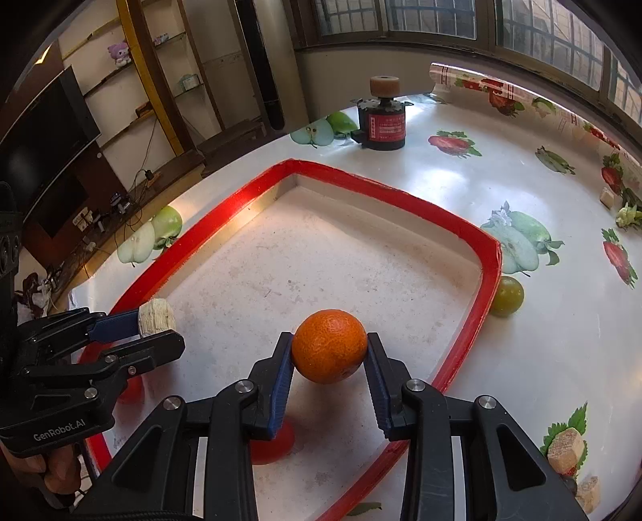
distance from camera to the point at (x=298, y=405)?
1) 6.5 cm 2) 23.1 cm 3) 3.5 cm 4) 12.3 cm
4) 12.3 cm

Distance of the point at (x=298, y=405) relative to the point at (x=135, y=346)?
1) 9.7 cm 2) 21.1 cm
1) 9.7 cm

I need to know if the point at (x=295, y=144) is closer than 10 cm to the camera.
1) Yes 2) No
2) No

